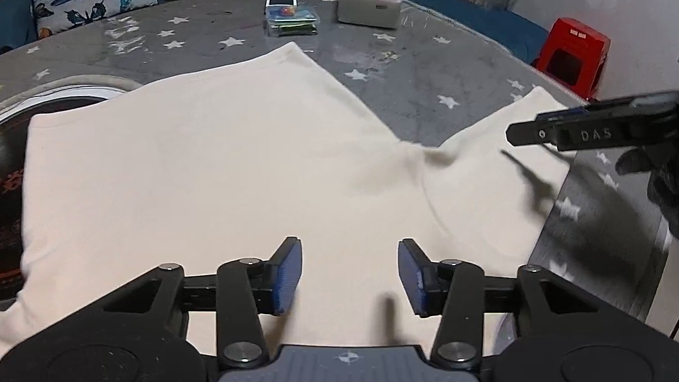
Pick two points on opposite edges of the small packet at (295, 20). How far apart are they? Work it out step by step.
Real span ≈ 6.6 cm
Opposite edges: (265, 20), (319, 20)
Apparent span = 319 - 265 = 54 px
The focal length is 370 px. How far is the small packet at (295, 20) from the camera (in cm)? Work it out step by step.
Depth = focal length · real span / apparent span = 370 · 6.6 / 54 = 45.2 cm
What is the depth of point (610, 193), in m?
0.274
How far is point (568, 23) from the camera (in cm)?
144.1
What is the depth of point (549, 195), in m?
0.258
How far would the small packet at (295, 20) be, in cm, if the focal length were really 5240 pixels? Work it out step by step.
Depth = focal length · real span / apparent span = 5240 · 6.6 / 54 = 640.4 cm
